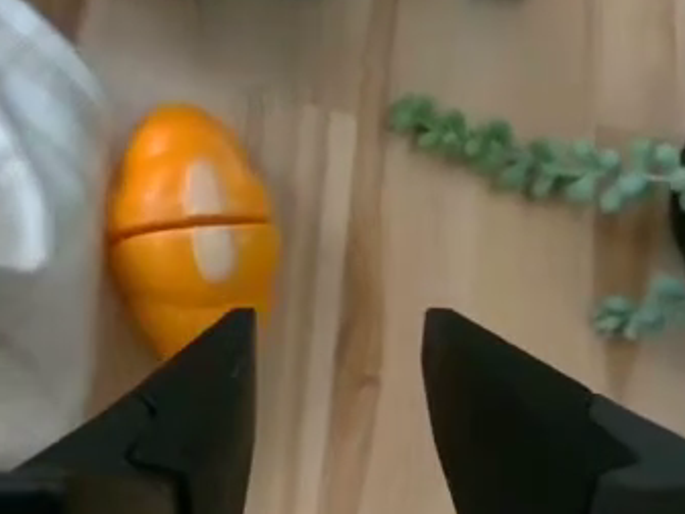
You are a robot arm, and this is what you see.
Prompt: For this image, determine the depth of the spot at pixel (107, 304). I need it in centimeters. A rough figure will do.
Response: about 18 centimeters

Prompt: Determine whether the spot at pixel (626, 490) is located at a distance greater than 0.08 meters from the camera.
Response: no

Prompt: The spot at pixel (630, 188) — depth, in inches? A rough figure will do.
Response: about 8 inches

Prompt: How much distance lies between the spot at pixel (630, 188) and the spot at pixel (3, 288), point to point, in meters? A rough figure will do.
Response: about 0.18 meters

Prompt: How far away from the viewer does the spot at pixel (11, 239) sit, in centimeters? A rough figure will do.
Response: about 13 centimeters

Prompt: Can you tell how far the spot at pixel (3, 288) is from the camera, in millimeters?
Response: about 123 millimeters

